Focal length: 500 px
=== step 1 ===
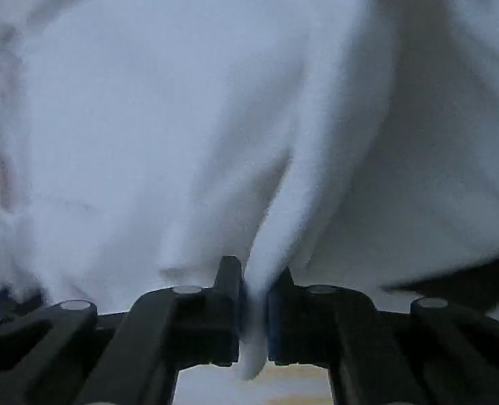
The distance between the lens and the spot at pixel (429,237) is 14.5 centimeters.
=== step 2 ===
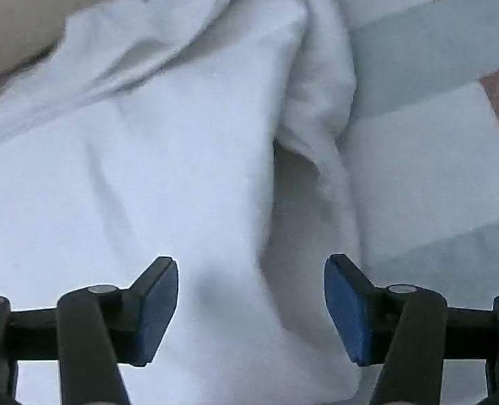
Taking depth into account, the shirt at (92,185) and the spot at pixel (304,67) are 12.5 centimeters apart.
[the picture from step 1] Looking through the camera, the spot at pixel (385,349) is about 7.5 centimeters away.
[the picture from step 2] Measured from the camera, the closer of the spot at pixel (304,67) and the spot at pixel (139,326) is the spot at pixel (139,326).
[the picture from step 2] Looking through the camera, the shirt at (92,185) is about 25.8 centimeters away.
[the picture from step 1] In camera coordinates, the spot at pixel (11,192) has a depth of 42.9 centimeters.
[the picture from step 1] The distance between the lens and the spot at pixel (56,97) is 33.4 centimeters.
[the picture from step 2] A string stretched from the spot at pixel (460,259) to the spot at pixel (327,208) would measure 5.7 centimeters.
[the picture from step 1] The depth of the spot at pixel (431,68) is 12.9 centimeters.
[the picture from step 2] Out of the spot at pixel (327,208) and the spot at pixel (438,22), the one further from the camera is the spot at pixel (438,22).
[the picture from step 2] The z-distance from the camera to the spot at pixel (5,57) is 40.6 centimeters.
